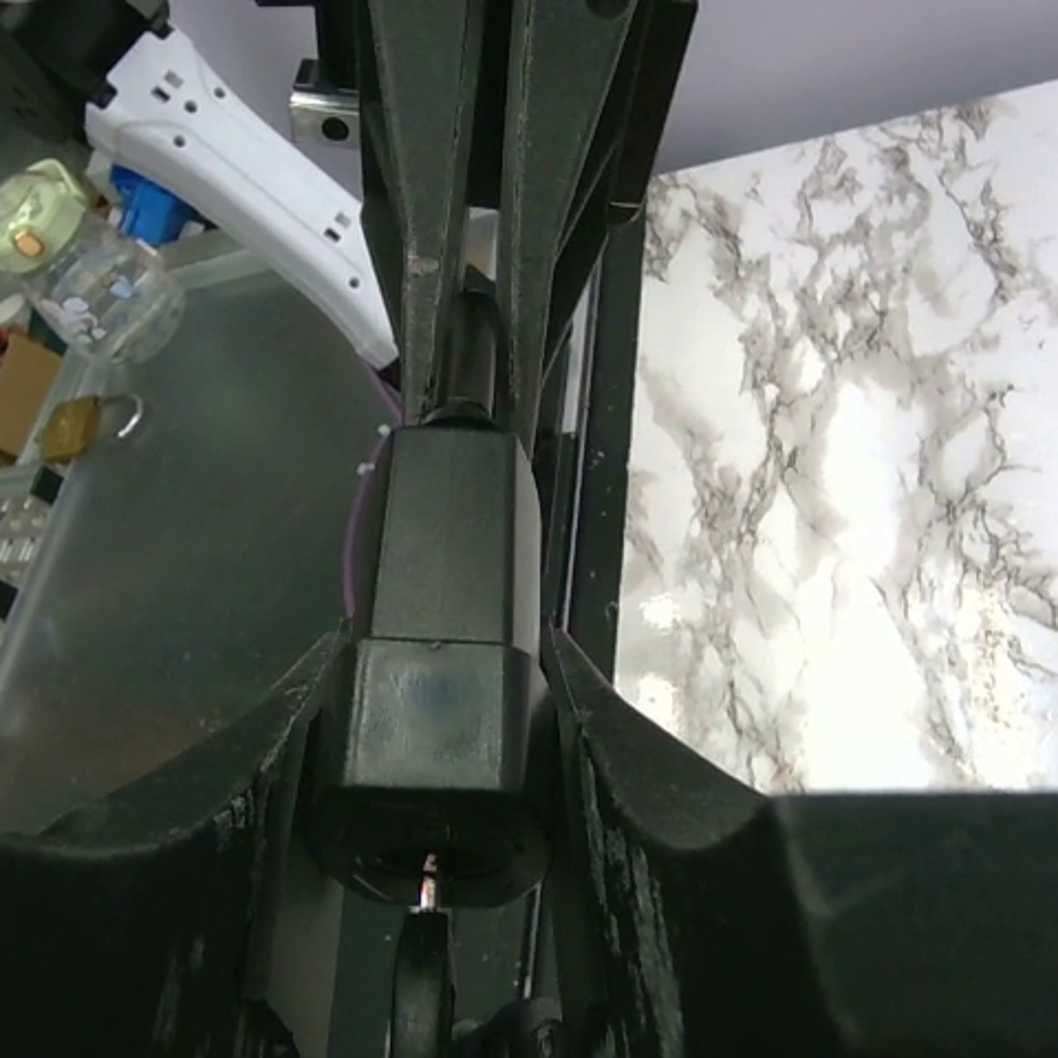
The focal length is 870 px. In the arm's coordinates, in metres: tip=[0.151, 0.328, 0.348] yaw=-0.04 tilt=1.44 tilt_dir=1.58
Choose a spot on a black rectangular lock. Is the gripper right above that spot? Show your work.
Black rectangular lock: at (446, 596)
Where the gripper would land: (736, 919)
Offset right in the picture ≈ 0.018 m (measured in the arm's xy plane; from this camera angle, the point appears left of the landing spot)
Offset up in the picture ≈ -0.013 m (measured in the arm's xy plane; from this camera angle, the point appears above the landing spot)
Picture right, in the arm's axes = (cos(yaw), sin(yaw)) = (cos(-0.04), sin(-0.04)) = (0.999, -0.040)
Picture up, in the arm's axes = (-sin(yaw), cos(yaw)) = (0.040, 0.999)
Move = offset right * picture right + offset up * picture up = 0.018 * (0.999, -0.040) + (-0.013) * (0.040, 0.999) = (0.017, -0.014) m
Target = tip + move = (0.151, 0.328) + (0.017, -0.014) = (0.168, 0.314) m
Length of the move = sqrt(0.017^2 + (-0.014)^2) = 0.022 m
Lined up (within 0.02 m)? 0.022 >= 0.02, so no
